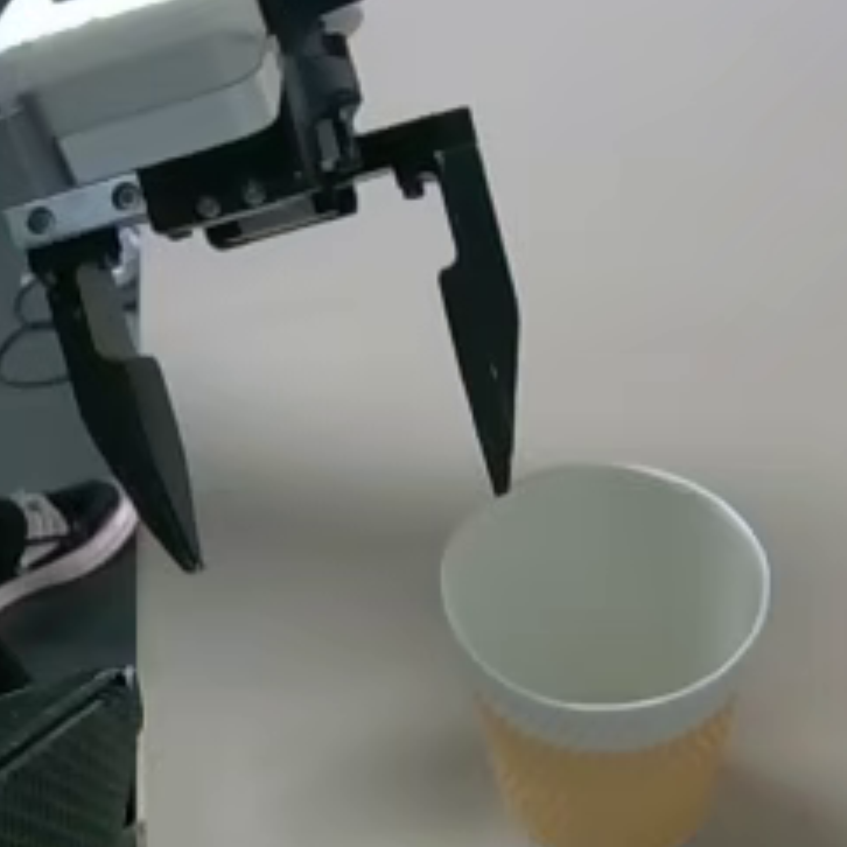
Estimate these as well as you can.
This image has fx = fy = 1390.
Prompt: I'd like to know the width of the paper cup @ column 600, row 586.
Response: About 67 millimetres, judging by the image.

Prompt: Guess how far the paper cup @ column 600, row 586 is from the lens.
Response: I'd estimate 343 millimetres.

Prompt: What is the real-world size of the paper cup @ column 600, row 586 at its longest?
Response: Roughly 98 millimetres at its longest.

